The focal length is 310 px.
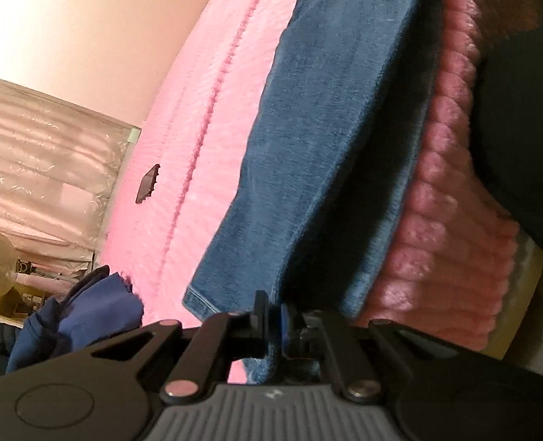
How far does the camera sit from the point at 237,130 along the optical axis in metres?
0.348

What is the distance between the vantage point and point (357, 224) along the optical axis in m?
0.155

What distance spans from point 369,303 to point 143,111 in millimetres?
1514

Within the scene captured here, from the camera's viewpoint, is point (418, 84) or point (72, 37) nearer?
point (418, 84)

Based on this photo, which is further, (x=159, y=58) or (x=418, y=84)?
(x=159, y=58)

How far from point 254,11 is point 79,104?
116.8 cm

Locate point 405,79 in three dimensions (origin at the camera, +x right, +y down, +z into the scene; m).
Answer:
(0.076, -0.081, 0.156)

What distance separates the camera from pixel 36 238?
1869 mm

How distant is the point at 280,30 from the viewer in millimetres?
342

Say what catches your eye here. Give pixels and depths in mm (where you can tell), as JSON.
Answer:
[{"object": "dark blue garments", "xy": [83, 312], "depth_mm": 478}, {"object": "pink bed", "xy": [204, 124], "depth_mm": 468}, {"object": "jeans", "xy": [321, 157]}]

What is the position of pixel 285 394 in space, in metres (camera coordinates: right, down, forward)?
(0.003, 0.039, 0.063)

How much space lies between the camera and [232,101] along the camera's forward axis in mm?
393

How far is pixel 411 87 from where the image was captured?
0.153 meters

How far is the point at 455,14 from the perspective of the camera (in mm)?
146

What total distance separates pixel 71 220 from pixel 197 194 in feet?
7.036

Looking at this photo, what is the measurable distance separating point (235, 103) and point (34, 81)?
137.0 cm

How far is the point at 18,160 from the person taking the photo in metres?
1.681

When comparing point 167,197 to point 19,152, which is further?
point 19,152
